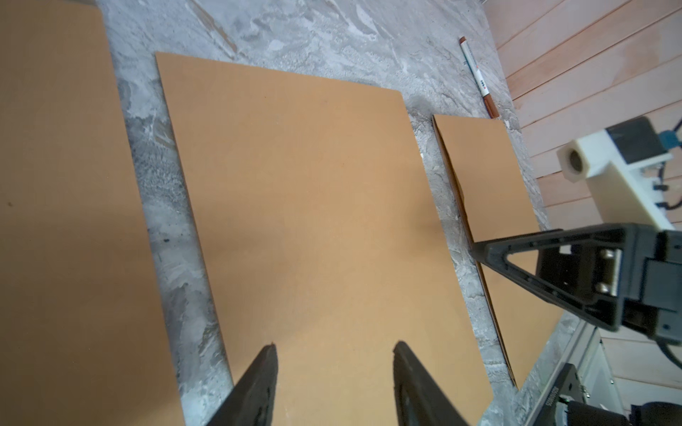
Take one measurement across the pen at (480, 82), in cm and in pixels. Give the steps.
Physical span ≈ 13.8 cm
Opposite edges: (461, 37), (495, 117)
Span in the image = √((495 − 461)² + (117 − 37)²) = 87 px
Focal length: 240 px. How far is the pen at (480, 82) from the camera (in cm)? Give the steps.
Distance = focal length × physical span / span in the image = 240 × 13.8 / 87 = 38.1 cm
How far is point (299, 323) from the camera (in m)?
0.16
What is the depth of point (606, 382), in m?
0.46
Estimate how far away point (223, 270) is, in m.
0.14
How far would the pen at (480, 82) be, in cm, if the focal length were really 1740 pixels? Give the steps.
Distance = focal length × physical span / span in the image = 1740 × 13.8 / 87 = 276.0 cm
